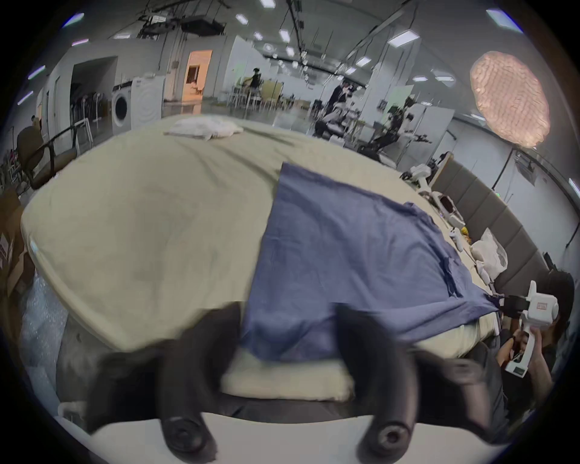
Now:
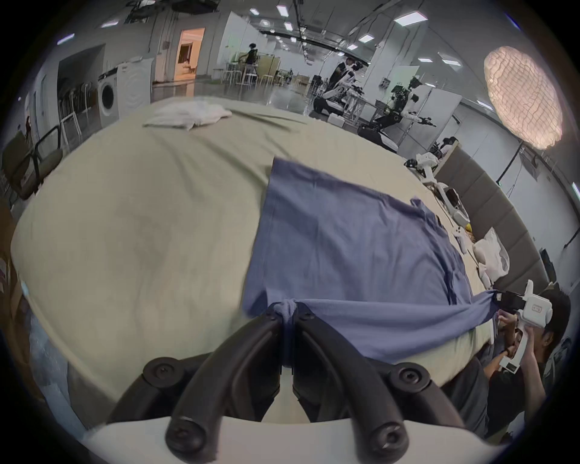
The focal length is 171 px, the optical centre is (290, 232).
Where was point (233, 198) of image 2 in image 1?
[251, 188]
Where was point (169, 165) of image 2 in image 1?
[194, 163]
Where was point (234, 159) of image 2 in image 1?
[250, 163]
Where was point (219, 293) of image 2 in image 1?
[240, 251]
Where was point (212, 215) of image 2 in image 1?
[234, 199]
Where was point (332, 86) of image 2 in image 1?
[331, 109]
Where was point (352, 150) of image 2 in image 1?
[350, 163]
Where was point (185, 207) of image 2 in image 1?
[211, 192]
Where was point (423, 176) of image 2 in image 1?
[418, 186]
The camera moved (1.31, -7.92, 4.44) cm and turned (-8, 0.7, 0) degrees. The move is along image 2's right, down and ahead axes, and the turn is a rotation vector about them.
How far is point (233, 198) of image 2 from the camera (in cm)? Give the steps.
Match in image 1: (251, 188)
Lens distortion: small
Corrected for the turn = (251, 188) rotated by (8, -0.7, 0) degrees = (247, 161)
Parallax in y = 161 - 198 = -37 px
Pixels from centre = 161 - 232 = -71 px
Depth = (focal length · move down - pixels from centre · move ahead) / parallax = (171 · (-7.92) - (-71) · 4.44) / (-37) = (-1354.32 - (-315.24)) / (-37) = -1039.08 / (-37) = 28.1 cm
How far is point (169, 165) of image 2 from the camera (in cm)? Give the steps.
Match in image 1: (194, 163)
Lens distortion: too large to triangulate
Depth ≈ 29.3 cm
